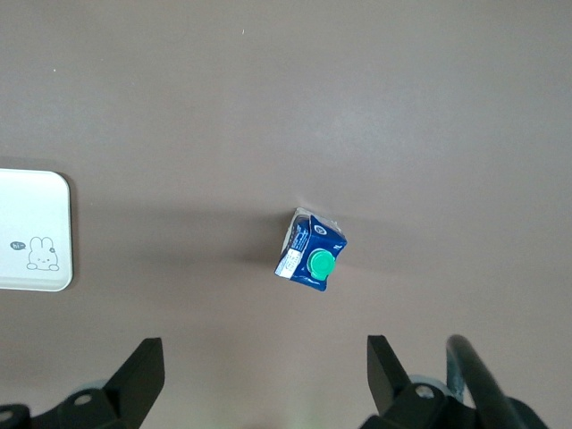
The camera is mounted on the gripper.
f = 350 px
Q1. need distance the spot at pixel (436, 398) to the spot at pixel (475, 87)
Options: 128.9cm | 277.4cm | 59.9cm
A1. 59.9cm

Q2. How far is the spot at pixel (5, 300) to the spot at pixel (498, 266)?
Options: 129.1cm | 91.3cm
A2. 91.3cm

Q3. how far the spot at pixel (188, 376) from the spot at pixel (318, 176)
Options: 17.3cm | 45.6cm | 73.9cm | 28.1cm
A3. 45.6cm

Q4. How far away from the viewer does the spot at pixel (436, 398) sit?
Options: 10.3cm | 7.3cm | 20.8cm | 14.7cm
A4. 10.3cm

Q5. Estimate the distance between the camera and the spot at pixel (5, 300).
Options: 34.3cm | 64.7cm
A5. 64.7cm

